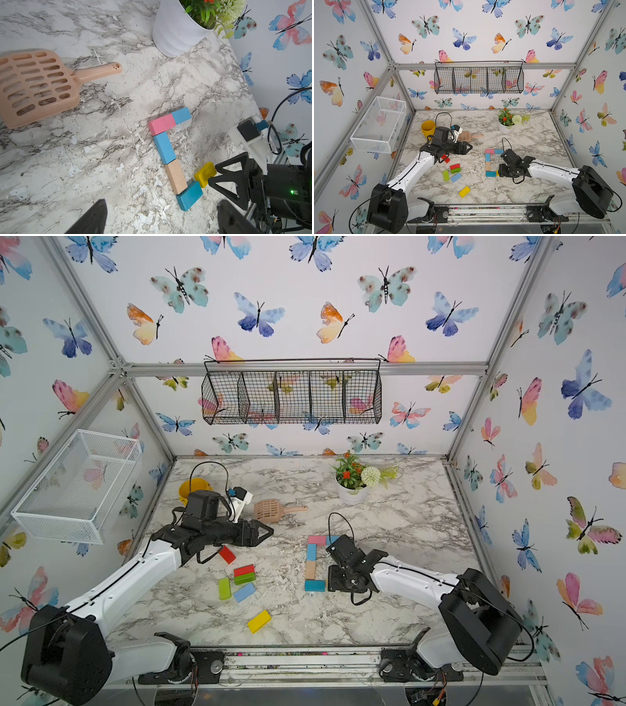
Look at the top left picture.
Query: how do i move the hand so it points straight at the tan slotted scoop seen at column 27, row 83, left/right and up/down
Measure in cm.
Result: left: 17.9 centimeters, then up: 4.9 centimeters
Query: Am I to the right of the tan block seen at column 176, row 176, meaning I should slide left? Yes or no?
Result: no
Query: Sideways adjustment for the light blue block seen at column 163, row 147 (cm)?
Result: right: 0.6 centimeters
